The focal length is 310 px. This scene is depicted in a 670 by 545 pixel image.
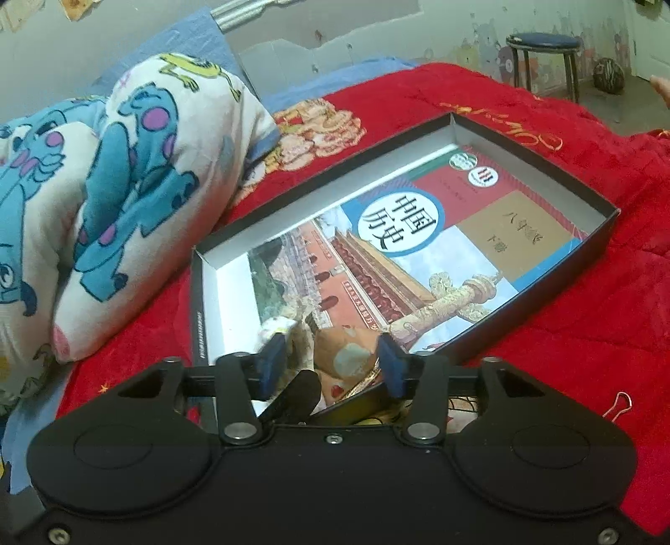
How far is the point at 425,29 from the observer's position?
3.008 feet

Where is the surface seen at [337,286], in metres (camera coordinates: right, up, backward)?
(0.004, -0.018, -0.247)

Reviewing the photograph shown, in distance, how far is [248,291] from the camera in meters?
0.284

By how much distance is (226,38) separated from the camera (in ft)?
2.563

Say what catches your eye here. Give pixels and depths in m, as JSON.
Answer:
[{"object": "red quilted cover", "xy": [565, 344], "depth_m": 0.153}]

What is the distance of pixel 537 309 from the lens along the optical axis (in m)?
0.170

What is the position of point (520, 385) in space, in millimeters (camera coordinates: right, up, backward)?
(51, -33, -69)

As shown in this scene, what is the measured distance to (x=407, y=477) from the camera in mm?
43

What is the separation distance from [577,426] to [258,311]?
0.802 feet

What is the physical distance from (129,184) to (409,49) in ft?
3.660

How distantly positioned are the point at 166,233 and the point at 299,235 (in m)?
0.155

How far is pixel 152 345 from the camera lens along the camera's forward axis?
288 mm

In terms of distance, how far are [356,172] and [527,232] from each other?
0.176 meters

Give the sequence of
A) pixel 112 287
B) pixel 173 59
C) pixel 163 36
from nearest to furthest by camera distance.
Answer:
pixel 112 287 → pixel 173 59 → pixel 163 36

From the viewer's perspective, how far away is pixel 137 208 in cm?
29.6

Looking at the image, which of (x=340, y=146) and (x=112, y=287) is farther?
(x=340, y=146)

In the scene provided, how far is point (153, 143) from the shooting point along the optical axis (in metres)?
0.286
